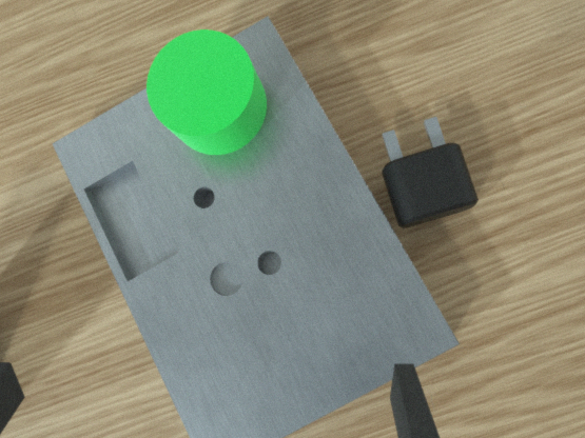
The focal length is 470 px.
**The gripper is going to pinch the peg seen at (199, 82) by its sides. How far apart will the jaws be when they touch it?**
5.1 cm.

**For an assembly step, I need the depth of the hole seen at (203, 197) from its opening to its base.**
1.4 cm.

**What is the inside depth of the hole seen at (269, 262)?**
1.2 cm.

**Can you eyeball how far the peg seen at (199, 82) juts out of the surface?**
2.9 cm.

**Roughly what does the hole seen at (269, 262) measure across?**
1.2 cm.

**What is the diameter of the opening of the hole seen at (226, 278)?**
1.7 cm.

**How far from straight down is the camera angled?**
13°.

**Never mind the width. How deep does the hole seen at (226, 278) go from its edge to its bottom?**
0.4 cm.

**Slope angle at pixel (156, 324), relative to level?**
0°.

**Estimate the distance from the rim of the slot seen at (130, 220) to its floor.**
0.7 cm.

